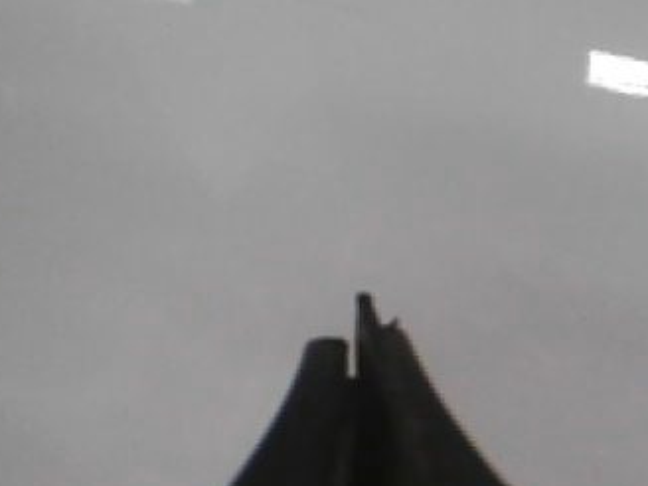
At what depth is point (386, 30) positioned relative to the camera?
0.376 meters

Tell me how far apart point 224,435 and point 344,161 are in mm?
126

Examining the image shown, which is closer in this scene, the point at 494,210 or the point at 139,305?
the point at 494,210

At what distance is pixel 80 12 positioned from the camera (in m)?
0.421

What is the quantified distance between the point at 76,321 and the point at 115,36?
126mm

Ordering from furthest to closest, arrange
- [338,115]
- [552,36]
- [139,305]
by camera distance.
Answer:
1. [139,305]
2. [338,115]
3. [552,36]

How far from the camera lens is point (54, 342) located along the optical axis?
0.441 m

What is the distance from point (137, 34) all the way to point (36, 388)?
16.4 cm

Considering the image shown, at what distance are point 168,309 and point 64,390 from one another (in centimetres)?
6.4

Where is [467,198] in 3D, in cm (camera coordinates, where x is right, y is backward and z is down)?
(5.5, -37.2, -1.7)

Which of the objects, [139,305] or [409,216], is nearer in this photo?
[409,216]

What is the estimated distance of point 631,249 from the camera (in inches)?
13.92

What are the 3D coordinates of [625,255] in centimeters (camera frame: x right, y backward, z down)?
(10.9, -35.5, 0.5)

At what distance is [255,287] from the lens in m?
0.406

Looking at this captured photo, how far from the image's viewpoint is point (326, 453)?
0.088m

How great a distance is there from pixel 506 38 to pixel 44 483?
0.279 metres

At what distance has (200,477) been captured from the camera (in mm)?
423

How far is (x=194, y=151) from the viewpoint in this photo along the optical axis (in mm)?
409

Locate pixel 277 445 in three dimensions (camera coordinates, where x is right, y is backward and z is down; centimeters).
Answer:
(-0.4, -9.0, 1.8)

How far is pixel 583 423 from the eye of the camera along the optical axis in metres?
0.366

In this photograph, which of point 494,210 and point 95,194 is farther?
point 95,194

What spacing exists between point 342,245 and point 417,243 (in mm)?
31

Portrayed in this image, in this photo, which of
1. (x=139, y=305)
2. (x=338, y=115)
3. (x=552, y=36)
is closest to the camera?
(x=552, y=36)
